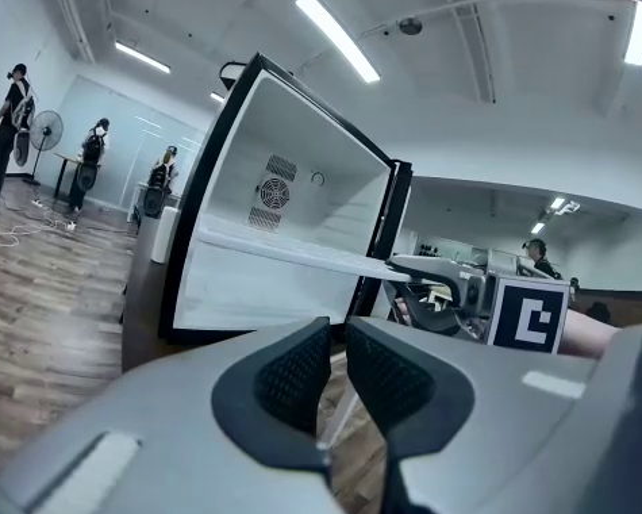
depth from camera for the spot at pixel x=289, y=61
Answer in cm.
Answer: 236.5 cm
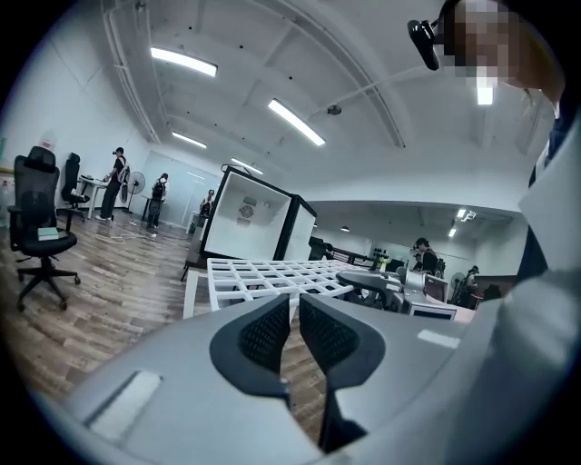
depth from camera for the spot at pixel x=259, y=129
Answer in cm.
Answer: 316.8 cm
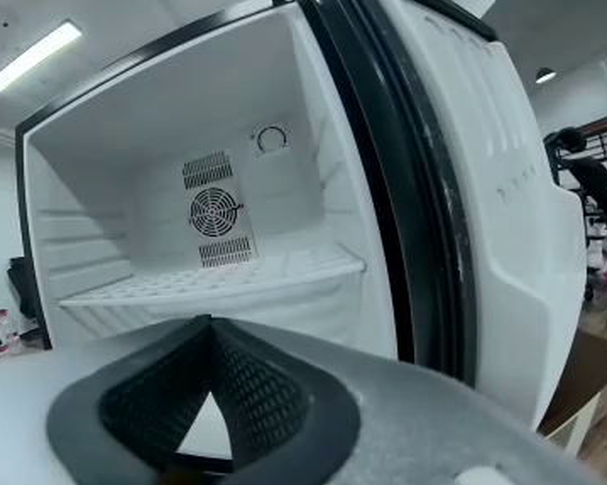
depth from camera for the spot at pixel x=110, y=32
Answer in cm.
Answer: 164.4 cm
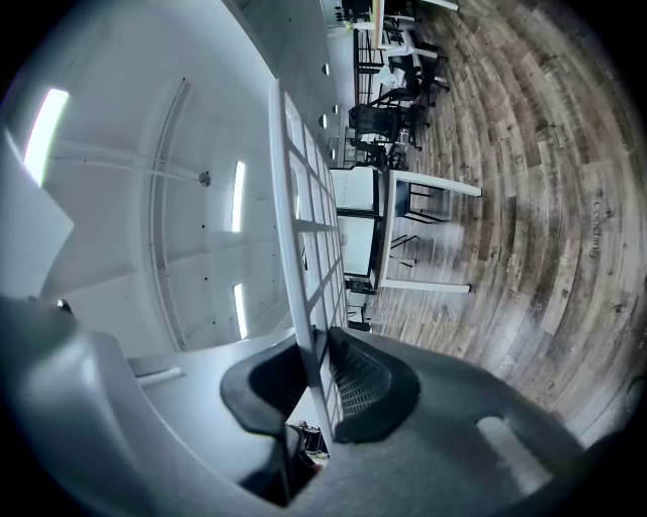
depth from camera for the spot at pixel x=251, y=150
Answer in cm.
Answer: 309.1 cm
